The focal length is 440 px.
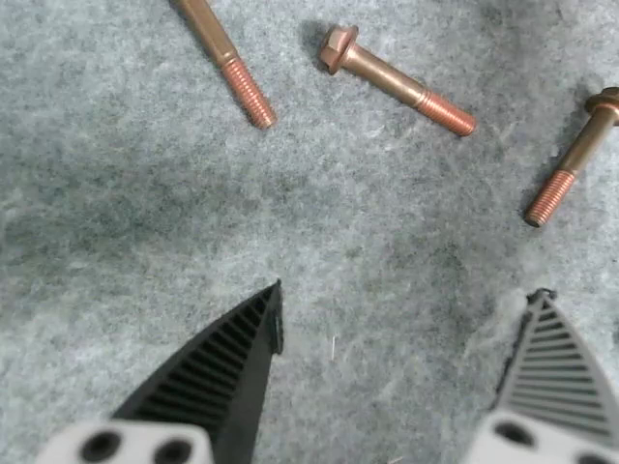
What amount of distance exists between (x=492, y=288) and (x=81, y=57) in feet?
0.62

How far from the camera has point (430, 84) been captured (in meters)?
0.19

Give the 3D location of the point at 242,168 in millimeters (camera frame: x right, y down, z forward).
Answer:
(-27, -24, 170)

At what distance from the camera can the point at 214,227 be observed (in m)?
0.17

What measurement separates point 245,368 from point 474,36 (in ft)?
0.59

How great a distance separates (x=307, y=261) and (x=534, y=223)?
105 millimetres

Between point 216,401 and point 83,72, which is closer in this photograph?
point 216,401

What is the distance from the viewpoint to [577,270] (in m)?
0.20

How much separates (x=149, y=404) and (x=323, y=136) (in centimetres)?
12.5

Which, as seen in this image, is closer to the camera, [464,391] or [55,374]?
[55,374]

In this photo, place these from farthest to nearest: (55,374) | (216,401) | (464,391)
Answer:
(464,391) → (55,374) → (216,401)

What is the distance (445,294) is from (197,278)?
10.3cm

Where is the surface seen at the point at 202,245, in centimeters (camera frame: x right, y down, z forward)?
(-4.1, 0.5, 16.5)

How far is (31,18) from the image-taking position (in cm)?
15.6

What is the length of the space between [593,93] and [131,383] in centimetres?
24.2

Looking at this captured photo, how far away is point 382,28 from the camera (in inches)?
7.42

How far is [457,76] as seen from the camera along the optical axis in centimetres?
19.5

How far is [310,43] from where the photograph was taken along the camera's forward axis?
18.0 cm

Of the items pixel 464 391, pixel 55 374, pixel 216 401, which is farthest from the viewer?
pixel 464 391

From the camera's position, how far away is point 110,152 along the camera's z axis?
16.0cm

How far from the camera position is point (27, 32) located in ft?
0.51

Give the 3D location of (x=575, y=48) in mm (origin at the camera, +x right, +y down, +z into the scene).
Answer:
(129, -89, 212)

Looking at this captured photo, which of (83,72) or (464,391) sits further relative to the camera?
(464,391)
